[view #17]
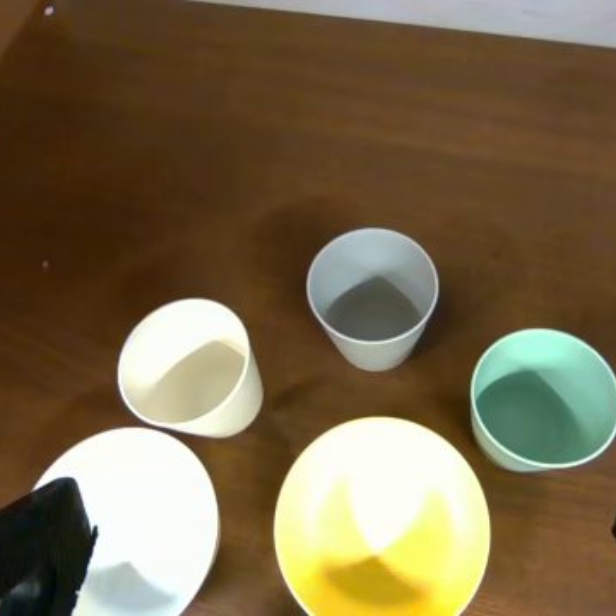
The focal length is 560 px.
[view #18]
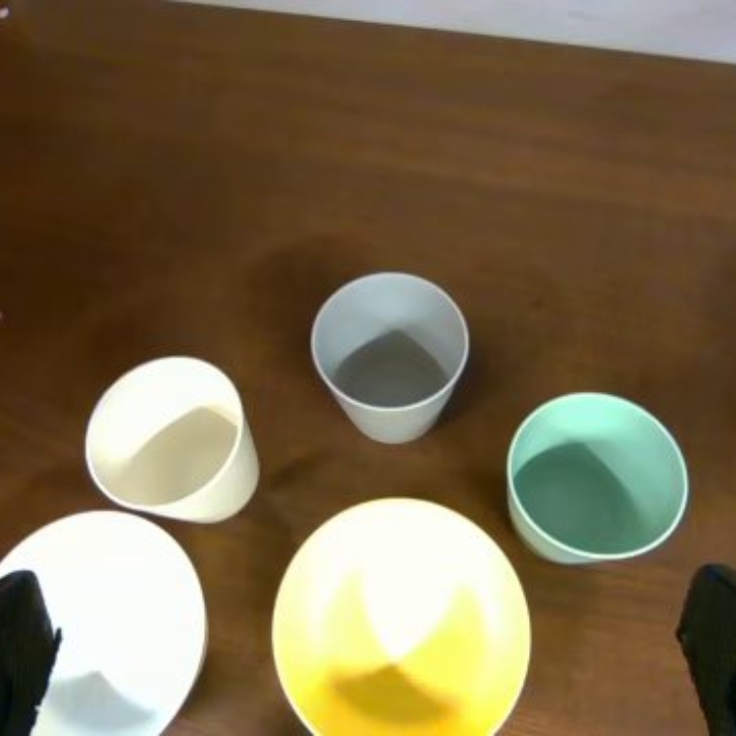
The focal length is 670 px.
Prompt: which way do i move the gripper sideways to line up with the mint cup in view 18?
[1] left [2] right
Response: 2

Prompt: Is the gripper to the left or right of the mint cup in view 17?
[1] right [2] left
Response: 2

